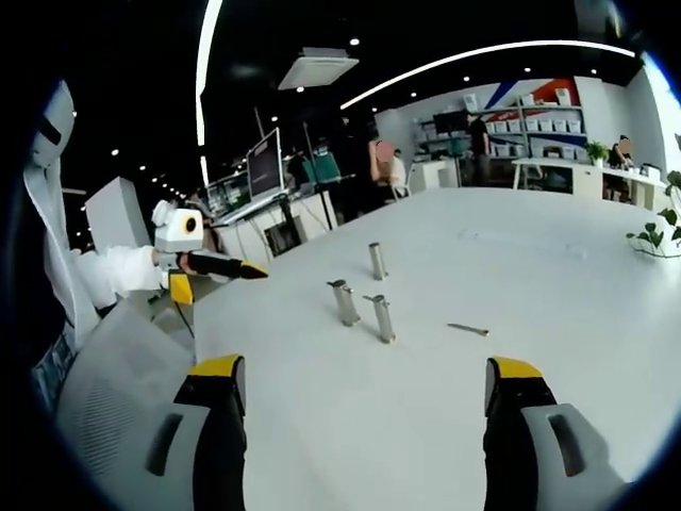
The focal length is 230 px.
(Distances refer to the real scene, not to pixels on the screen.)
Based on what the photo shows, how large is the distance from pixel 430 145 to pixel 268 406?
588.1cm

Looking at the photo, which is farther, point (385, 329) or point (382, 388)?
point (385, 329)

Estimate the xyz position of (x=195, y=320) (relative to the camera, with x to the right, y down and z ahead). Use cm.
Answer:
(-36.6, 13.9, 41.3)

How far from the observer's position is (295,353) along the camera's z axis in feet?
0.895

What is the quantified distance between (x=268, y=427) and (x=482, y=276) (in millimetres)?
358

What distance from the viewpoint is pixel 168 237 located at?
23.2 cm

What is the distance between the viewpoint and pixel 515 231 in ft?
1.397

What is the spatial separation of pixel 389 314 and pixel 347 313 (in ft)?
0.194

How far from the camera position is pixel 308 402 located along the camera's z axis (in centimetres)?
19.8

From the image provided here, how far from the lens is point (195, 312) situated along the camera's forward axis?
45.3cm

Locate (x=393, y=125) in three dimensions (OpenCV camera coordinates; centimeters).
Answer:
(104.5, -364.8, 524.9)

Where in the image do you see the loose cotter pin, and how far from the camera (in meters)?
(470, 329), 0.234 meters

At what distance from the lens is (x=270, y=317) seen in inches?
14.47

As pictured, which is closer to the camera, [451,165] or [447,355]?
[447,355]

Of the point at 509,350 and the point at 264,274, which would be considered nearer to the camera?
the point at 509,350

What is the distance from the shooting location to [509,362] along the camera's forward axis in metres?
0.082

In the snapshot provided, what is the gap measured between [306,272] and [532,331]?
451 mm

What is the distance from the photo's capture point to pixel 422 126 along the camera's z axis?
15.878ft
